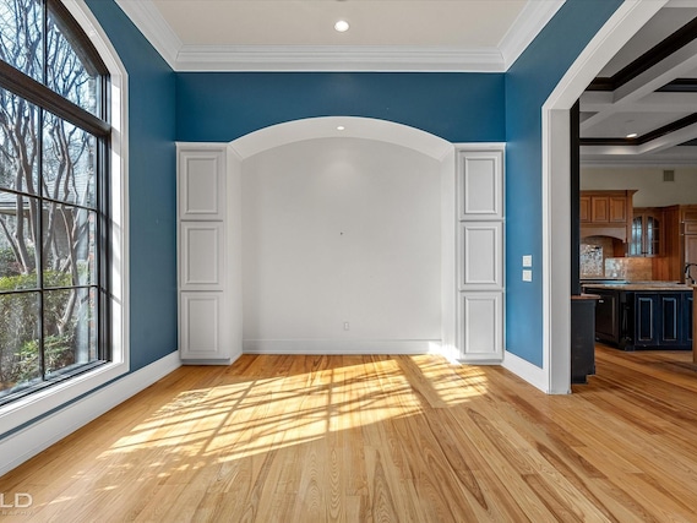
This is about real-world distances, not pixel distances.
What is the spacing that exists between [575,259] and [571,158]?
0.96m

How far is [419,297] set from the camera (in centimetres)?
551

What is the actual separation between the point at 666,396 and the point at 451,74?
3.81 meters

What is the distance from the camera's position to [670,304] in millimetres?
5735

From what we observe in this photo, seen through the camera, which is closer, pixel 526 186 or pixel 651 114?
pixel 526 186

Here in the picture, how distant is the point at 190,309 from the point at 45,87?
2585 mm

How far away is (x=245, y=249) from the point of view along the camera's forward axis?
215 inches

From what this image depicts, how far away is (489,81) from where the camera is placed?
4.78 metres

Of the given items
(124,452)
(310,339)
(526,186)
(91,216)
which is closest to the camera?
(124,452)

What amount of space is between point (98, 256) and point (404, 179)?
366 cm

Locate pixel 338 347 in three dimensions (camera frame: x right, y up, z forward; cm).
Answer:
(-13, -112, 547)

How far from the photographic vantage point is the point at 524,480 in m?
2.19

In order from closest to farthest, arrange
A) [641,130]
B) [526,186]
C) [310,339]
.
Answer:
[526,186], [310,339], [641,130]

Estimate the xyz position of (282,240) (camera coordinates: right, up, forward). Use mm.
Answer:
(-870, 272, 5476)

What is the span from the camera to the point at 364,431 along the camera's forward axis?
285 centimetres

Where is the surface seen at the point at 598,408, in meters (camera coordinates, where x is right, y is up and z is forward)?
(1.95, -1.15, 3.32)

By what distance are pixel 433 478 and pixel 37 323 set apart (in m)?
2.59

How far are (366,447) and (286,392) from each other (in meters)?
1.33

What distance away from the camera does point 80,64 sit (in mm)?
3121

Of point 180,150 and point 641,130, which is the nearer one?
point 180,150

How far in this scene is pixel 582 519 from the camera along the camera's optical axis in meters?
1.87

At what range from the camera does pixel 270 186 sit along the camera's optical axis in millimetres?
5469

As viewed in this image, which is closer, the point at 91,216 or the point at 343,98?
the point at 91,216
